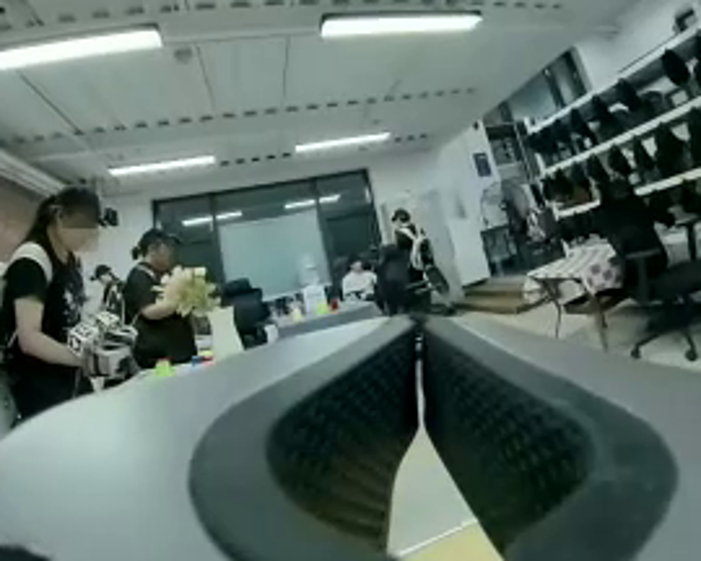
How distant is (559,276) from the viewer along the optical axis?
100.26 inches

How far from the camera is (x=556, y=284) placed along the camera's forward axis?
9.301 feet

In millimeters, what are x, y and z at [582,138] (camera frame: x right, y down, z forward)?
(1961, -1083, 2791)

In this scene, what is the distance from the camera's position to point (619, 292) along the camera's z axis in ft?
7.984

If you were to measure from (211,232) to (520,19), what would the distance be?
14.243ft

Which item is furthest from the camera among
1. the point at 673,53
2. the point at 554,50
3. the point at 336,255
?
the point at 336,255

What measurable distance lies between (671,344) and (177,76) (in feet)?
14.096

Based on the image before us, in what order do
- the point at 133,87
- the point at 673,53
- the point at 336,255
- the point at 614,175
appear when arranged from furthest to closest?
the point at 336,255 > the point at 133,87 > the point at 614,175 > the point at 673,53

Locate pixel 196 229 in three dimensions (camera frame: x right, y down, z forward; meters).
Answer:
(-1.959, -0.558, 4.977)

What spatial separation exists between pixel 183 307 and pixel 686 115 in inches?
114.52

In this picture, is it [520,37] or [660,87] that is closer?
[660,87]

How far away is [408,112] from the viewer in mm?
4637

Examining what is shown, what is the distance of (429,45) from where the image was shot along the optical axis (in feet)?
10.524

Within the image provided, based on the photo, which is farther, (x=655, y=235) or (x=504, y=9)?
(x=504, y=9)

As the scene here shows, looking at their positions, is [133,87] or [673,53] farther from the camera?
[133,87]

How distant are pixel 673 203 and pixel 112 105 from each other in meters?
4.847

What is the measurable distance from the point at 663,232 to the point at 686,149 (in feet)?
2.135

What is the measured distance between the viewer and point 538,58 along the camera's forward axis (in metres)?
3.825

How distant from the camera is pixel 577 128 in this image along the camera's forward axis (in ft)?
9.063

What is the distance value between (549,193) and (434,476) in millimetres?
2595

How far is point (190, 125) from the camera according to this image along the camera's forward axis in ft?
13.201

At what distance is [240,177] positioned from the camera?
510.8 centimetres

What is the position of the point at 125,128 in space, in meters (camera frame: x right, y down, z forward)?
(-2.508, -1.464, 3.873)
